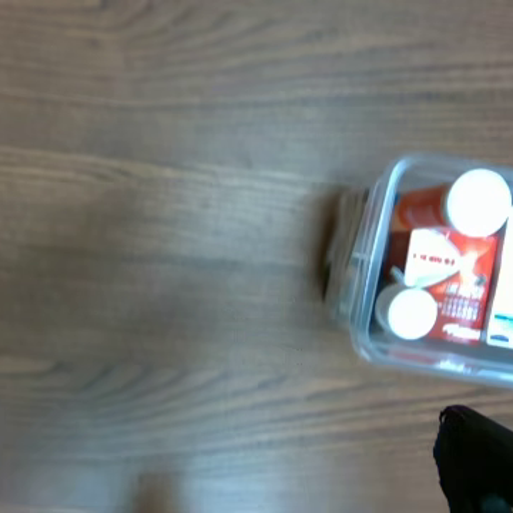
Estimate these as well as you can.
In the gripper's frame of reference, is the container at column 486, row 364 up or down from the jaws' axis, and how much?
132 millimeters down
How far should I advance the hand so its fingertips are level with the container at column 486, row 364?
181 millimeters
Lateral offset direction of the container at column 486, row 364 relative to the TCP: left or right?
Right
